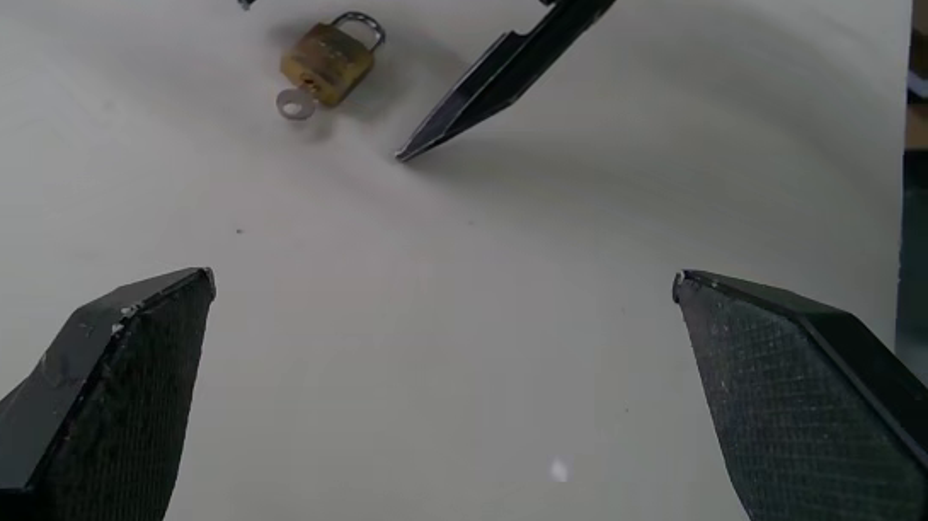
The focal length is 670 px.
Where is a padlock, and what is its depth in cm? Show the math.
Pixel: (327, 62)
Edge pixels: (312, 30), (362, 80)
Span in pixels = √((362 − 312)² + (80 − 30)²) = 71 px
Real span ≈ 2.4 cm
Distance from the camera = focal length × real span ÷ span in pixels = 670 × 2.4 ÷ 71 = 22.6 cm
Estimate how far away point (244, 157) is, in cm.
20.6
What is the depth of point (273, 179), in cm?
20.5
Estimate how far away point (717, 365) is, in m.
0.09
